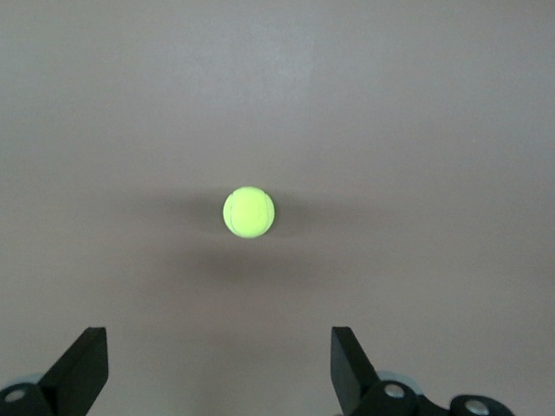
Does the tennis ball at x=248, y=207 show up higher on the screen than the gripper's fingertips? yes
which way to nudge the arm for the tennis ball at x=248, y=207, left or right right
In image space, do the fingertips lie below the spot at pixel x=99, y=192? yes
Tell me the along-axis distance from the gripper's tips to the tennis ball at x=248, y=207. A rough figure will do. approximately 12 in
